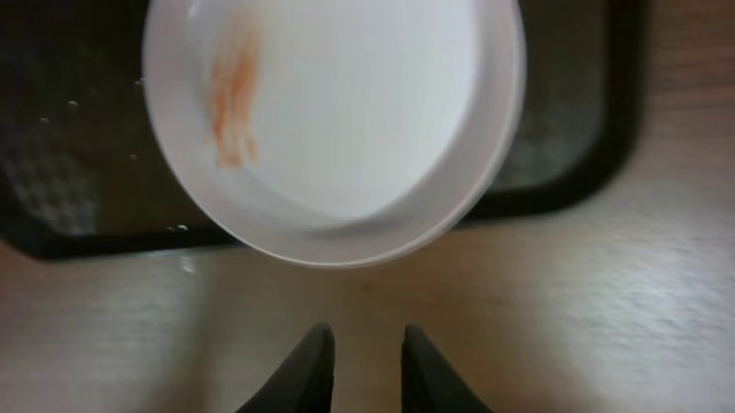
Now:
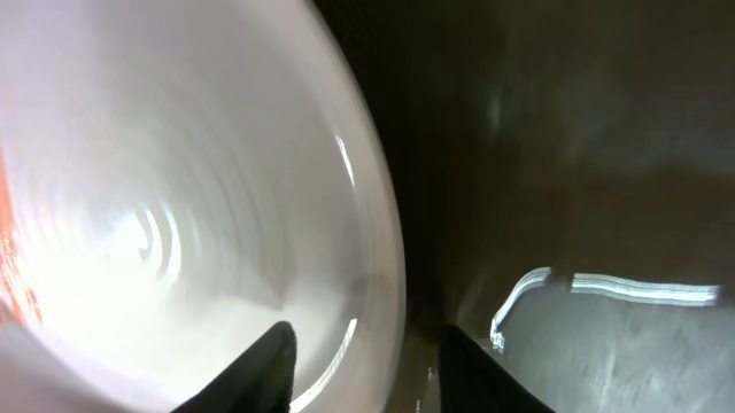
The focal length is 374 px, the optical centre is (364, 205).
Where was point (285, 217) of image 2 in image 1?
[215, 91]
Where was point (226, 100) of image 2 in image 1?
[175, 45]
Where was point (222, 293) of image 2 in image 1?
[198, 143]
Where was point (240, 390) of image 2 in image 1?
on the gripper
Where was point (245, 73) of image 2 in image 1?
[180, 30]
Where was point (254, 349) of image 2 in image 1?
on the gripper
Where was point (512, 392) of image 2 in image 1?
on the gripper
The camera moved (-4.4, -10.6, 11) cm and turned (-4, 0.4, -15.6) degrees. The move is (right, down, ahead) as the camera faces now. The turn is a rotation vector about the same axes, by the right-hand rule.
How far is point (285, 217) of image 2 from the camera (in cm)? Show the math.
In image 1: (215, 91)
Lens distortion: small
Corrected for the turn = (215, 91) rotated by (4, -0.4, 15.6) degrees = (249, 24)
Parallax in y = 24 - 217 = -193 px
Pixels from centre = 24 - 205 = -181 px
Depth = (focal length · move down - pixels from centre · move ahead) / parallax = (374 · (-10.6) - (-181) · 11) / (-193) = (-3964.4 - (-1991)) / (-193) = -1973.4 / (-193) = 10.2 cm
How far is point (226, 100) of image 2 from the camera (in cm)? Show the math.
In image 1: (175, 45)
Lens distortion: small
Corrected for the turn = (175, 45) rotated by (4, -0.4, 15.6) degrees = (220, -35)
Parallax in y = -35 - 100 = -135 px
Pixels from centre = -35 - 205 = -240 px
Depth = (focal length · move down - pixels from centre · move ahead) / parallax = (374 · (-10.6) - (-240) · 11) / (-135) = (-3964.4 - (-2640)) / (-135) = -1324.4 / (-135) = 9.8 cm
